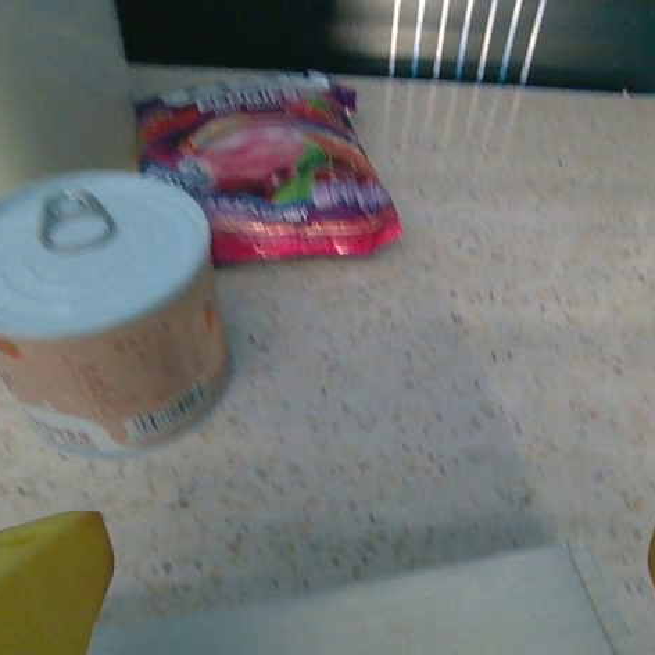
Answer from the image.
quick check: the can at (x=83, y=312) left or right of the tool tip left
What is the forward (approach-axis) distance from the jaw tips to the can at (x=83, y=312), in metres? roughly 0.063 m
